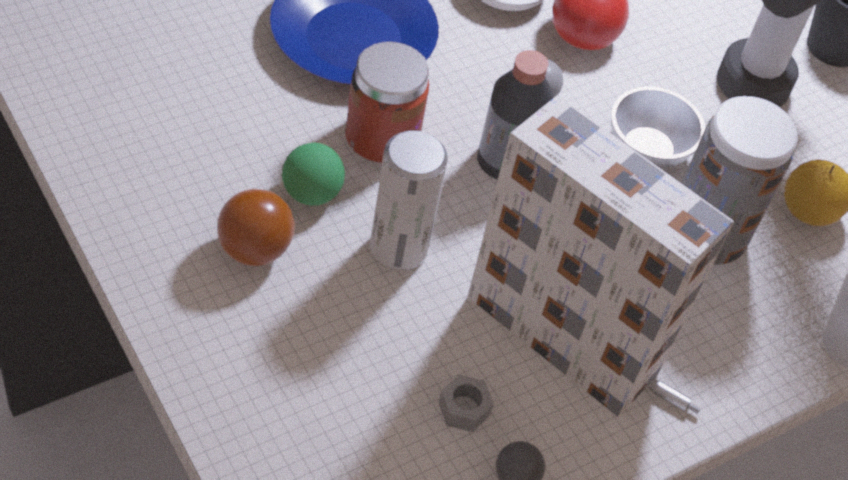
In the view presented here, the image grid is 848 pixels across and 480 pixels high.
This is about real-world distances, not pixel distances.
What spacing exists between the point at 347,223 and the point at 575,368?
0.813ft

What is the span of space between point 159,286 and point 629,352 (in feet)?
1.321

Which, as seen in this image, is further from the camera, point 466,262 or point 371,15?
point 371,15

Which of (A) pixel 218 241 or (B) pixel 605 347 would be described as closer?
(B) pixel 605 347

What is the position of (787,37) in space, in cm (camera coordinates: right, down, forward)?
(35.2, -19.6, 134.9)

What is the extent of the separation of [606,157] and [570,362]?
8.13 inches

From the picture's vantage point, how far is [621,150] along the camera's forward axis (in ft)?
3.471

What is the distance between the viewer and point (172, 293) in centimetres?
119.1

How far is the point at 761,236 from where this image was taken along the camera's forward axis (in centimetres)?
131.3

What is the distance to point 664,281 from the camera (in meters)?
1.029

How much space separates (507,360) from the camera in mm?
1193

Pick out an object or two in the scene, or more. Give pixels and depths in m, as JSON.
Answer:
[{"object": "jar", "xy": [742, 166], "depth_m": 1.177}]

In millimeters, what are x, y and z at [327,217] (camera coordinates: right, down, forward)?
(-87, -20, 1262)

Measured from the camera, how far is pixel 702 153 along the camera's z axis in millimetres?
1203

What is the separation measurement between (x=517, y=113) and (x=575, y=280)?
202mm

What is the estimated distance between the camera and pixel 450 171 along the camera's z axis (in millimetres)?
1313

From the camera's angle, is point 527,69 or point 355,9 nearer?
point 527,69

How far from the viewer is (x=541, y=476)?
110.0 cm
